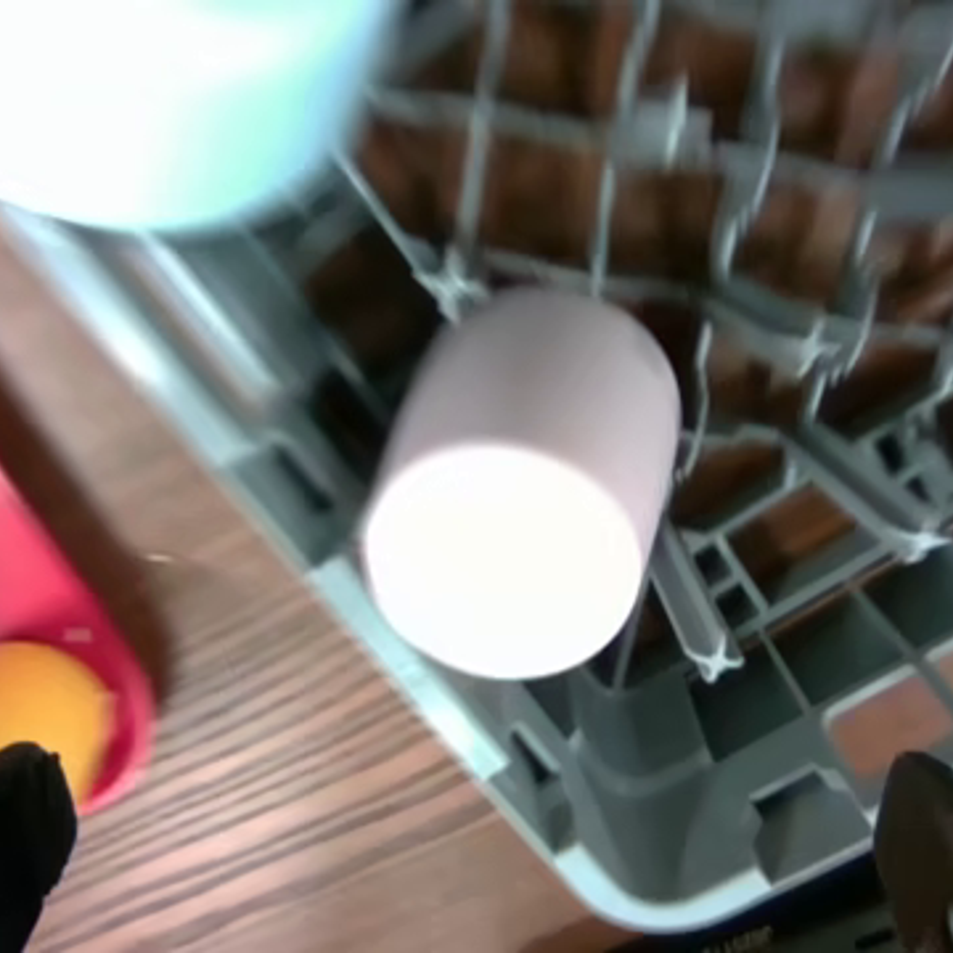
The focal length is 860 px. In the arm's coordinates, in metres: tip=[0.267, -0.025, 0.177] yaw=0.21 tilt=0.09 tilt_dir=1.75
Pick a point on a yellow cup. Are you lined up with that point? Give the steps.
Yellow cup: pixel (17, 697)
Where the gripper would land: (466, 522)
Error right in the image ≈ -0.145 m
Error up in the image ≈ -0.094 m
Image right, in the arm's axes = (cos(yaw), sin(yaw)) = (cos(0.21), sin(0.21)) = (0.978, 0.208)
Image up, in the arm's axes = (-sin(yaw), cos(yaw)) = (-0.208, 0.978)
Move = error right × image right + error up × image up = -0.145 × (0.978, 0.208) + (-0.094) × (-0.208, 0.978) = (-0.122, -0.122) m
Target = tip + move = (0.267, -0.025) + (-0.122, -0.122) = (0.145, -0.147) m
Length of the move = √((-0.122)² + (-0.122)²) = 0.173 m
Lined up (within 0.02 m)? 0.173 ≥ 0.02, so no
